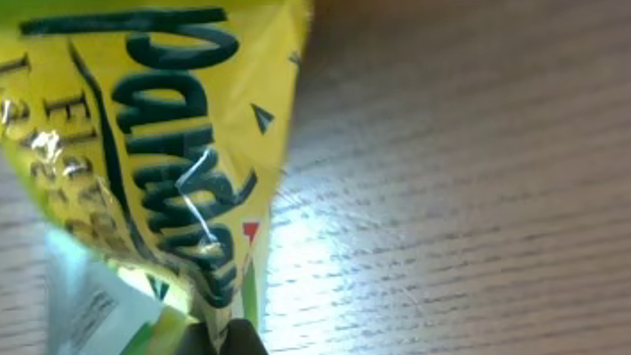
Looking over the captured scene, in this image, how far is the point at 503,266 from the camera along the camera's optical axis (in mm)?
124

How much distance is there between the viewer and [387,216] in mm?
117

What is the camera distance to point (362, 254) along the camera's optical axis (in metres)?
0.121

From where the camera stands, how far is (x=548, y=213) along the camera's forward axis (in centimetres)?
11.8

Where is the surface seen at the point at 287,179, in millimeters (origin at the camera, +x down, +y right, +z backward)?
(0, -6, -111)

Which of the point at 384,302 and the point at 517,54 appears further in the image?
the point at 384,302

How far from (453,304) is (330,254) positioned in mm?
29

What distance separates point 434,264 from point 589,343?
0.040 m

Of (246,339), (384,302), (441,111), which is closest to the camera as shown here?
(246,339)

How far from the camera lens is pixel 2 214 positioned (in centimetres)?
11.3

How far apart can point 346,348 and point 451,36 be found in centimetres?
7.2

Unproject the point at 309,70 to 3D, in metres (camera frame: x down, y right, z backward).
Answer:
(-0.019, -0.001, -0.101)

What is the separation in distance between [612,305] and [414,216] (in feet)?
0.151

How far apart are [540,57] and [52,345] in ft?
0.384

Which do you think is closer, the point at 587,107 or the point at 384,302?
the point at 587,107

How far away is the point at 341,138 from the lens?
0.108m

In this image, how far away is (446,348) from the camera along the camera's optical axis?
0.135 m

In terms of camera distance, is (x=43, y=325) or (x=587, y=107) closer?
(x=587, y=107)

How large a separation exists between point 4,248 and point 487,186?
0.326 ft

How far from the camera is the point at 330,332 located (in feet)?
0.432

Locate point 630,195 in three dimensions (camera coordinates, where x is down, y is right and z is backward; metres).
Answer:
(0.003, 0.056, -0.117)

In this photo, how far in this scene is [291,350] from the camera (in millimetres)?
134

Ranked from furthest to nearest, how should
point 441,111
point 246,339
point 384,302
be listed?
1. point 384,302
2. point 441,111
3. point 246,339
